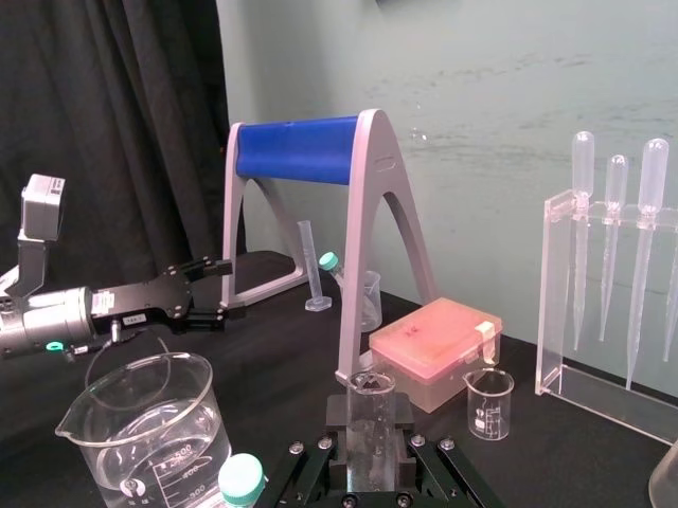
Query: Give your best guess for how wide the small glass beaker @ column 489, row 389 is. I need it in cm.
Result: Approximately 3.4 cm.
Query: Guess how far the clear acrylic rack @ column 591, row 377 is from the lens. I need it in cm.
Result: Approximately 40.2 cm.
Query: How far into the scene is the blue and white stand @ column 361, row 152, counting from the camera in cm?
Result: Approximately 39.4 cm.
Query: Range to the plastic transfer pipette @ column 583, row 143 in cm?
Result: Approximately 30.9 cm.
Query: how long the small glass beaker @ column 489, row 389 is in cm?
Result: Approximately 5.9 cm.
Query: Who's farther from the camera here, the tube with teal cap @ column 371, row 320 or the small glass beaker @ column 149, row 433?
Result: The tube with teal cap.
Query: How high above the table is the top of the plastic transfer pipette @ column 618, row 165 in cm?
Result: Approximately 21.7 cm.
